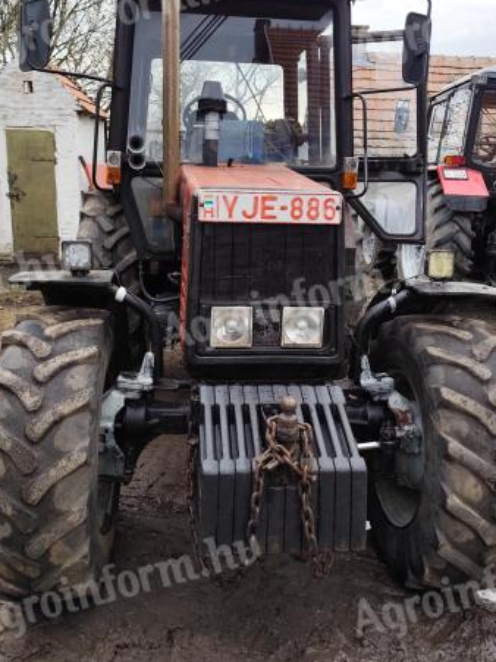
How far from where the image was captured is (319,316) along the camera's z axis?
277 cm

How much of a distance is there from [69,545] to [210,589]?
829 mm

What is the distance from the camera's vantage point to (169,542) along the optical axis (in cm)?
355

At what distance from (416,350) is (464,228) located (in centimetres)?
574

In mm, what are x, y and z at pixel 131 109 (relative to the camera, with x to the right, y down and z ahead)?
(-616, -1170, 3786)

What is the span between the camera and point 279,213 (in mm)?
2667

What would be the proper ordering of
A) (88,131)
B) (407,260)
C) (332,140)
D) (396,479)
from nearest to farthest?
(396,479) → (332,140) → (407,260) → (88,131)

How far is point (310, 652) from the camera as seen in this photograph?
111 inches

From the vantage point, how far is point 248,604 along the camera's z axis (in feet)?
10.2

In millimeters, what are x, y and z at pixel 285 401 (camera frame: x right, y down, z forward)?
(130, 243, 2529)

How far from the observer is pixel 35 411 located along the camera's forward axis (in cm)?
259

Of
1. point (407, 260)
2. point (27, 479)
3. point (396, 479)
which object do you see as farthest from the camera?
point (407, 260)

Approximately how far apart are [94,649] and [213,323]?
1.31 metres

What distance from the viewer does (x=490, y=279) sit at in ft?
29.0

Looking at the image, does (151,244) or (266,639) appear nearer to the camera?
(266,639)

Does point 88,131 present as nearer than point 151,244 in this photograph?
No

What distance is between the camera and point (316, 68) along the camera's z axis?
384cm

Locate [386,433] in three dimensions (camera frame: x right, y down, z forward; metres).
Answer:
(0.58, 0.43, 3.04)

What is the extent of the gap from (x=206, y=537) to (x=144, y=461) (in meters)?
2.08

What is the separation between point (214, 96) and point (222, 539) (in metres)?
2.24

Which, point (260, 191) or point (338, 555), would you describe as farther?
point (338, 555)

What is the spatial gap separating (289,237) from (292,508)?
0.98m

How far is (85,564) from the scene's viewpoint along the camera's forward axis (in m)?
2.66
